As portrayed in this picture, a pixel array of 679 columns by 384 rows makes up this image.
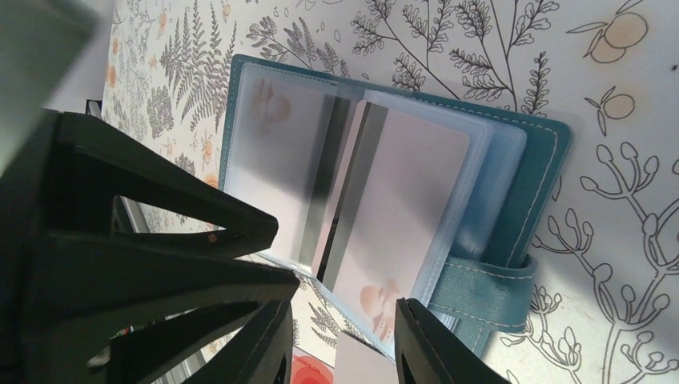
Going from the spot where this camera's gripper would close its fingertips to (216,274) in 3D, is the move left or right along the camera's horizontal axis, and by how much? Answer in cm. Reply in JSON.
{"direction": "left", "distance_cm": 3.8}

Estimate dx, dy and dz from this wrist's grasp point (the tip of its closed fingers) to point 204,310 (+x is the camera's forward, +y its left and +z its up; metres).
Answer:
(0.024, 0.049, -0.006)

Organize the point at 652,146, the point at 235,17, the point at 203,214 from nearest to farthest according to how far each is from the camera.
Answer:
the point at 652,146 < the point at 203,214 < the point at 235,17

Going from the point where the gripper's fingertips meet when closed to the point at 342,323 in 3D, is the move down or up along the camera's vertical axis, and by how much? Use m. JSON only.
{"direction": "down", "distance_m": 0.031}

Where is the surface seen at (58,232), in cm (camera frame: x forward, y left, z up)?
(7.5, 6.2, -0.8)

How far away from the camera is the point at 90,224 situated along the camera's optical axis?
0.11 meters

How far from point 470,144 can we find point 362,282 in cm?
7.0

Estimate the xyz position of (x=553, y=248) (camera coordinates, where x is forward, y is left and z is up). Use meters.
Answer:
(0.108, -0.067, -0.017)

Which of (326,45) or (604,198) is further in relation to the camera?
(326,45)

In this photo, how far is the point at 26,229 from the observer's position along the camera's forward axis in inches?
2.92

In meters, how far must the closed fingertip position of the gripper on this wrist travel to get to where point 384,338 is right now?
0.05

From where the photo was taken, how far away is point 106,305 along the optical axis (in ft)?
0.24

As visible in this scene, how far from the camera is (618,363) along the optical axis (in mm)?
97

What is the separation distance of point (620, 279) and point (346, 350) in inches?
4.72

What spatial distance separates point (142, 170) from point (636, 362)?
0.507 feet

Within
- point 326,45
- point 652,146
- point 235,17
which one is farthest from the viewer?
point 235,17

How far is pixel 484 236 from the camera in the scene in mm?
114

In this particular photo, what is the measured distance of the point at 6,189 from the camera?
0.261 feet

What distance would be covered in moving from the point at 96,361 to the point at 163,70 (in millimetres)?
301

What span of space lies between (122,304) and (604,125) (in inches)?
5.23

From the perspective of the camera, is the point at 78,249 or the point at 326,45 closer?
the point at 78,249

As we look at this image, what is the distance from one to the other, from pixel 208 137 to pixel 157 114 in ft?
0.38

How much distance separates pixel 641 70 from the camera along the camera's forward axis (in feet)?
0.30

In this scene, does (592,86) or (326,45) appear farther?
(326,45)

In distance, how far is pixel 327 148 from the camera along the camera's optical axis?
0.16 metres

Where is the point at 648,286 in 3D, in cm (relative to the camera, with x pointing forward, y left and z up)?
(9.2, -8.3, -2.5)

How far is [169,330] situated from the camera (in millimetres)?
113
